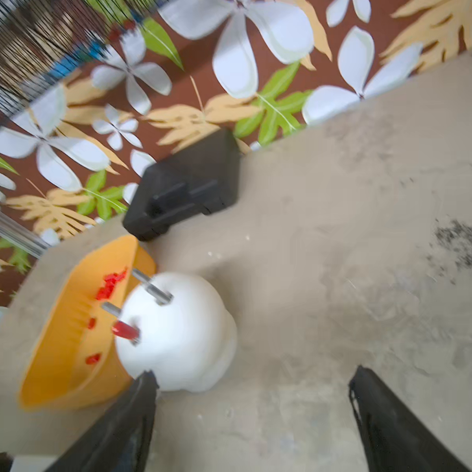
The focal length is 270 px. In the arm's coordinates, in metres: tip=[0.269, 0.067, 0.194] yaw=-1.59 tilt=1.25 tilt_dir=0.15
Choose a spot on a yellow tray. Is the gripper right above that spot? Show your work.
Yellow tray: at (94, 387)
Going straight down, the gripper lands at: (357, 451)
Offset right in the image ≈ -0.286 m
Offset up in the image ≈ 0.063 m
Image right, in the arm's axes = (cos(yaw), sin(yaw)) = (cos(-1.59), sin(-1.59)) = (-0.019, -1.000)
Image up, in the arm's axes = (-sin(yaw), cos(yaw)) = (1.000, -0.019)
Move = offset right * image right + offset up * image up = -0.286 * (-0.019, -1.000) + 0.063 * (1.000, -0.019) = (0.068, 0.285) m
Target = tip + move = (0.269, 0.067) + (0.068, 0.285) = (0.337, 0.352) m
Length of the move = sqrt(0.068^2 + 0.285^2) = 0.293 m
Lined up (within 0.02 m)? 0.293 >= 0.02, so no
